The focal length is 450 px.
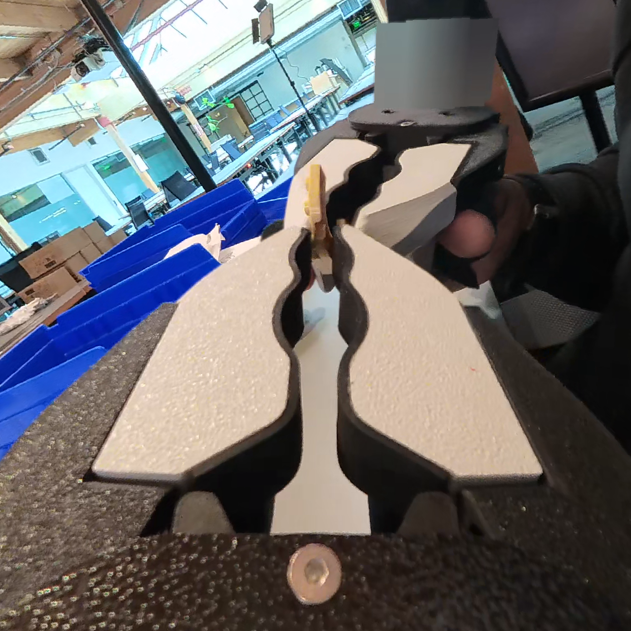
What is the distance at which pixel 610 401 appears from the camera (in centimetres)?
22.6

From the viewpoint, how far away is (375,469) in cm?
7.3

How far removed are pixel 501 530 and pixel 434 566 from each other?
1.2 centimetres

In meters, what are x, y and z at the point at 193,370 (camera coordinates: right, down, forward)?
(-0.021, 0.009, 0.081)

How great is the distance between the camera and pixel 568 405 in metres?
0.075

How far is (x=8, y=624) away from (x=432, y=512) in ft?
0.158

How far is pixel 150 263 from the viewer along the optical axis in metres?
0.773

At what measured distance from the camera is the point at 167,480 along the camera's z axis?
6.5 centimetres

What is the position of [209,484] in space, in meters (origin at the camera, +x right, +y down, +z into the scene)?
(-0.015, 0.024, 0.067)

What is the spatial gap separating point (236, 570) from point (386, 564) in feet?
0.055

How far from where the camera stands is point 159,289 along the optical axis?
1.841 ft

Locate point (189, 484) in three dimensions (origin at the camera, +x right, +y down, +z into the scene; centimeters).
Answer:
(-1.7, 2.3, 6.5)

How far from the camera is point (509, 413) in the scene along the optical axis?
0.073m

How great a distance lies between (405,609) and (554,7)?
87.7 cm

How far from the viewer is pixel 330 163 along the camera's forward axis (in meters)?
0.189

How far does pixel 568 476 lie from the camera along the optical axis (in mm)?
65
